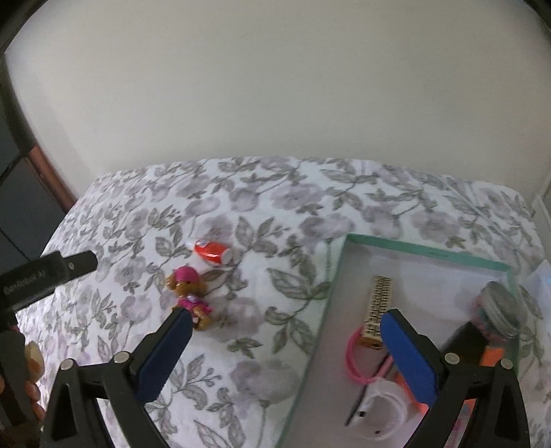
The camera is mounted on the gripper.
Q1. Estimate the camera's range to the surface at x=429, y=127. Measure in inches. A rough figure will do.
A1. 12

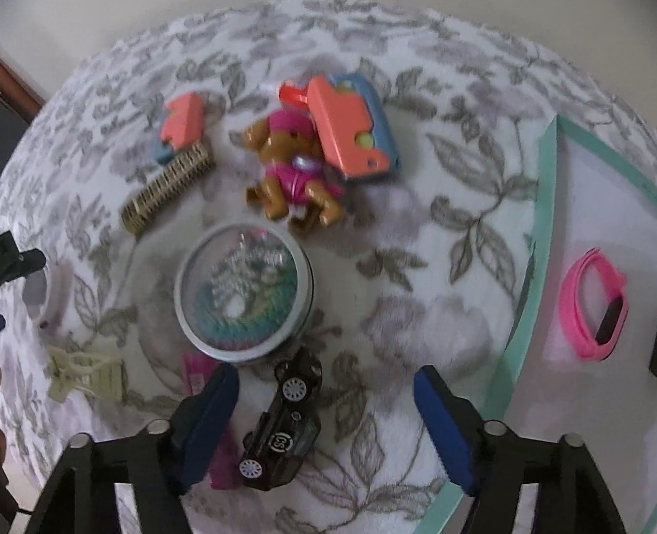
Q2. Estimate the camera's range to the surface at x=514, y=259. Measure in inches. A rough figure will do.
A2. 6

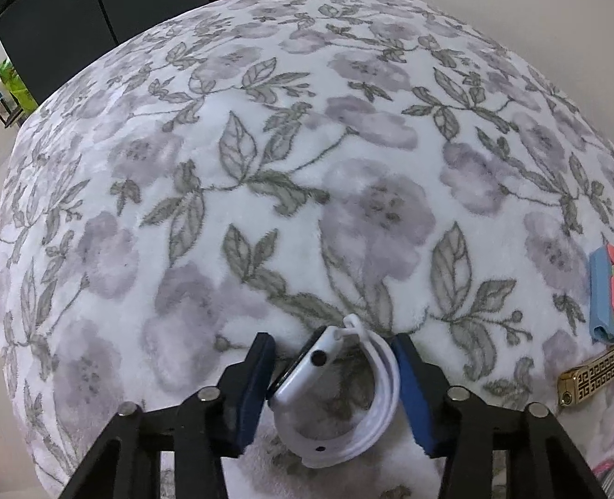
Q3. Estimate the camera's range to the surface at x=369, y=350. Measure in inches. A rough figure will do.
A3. 4

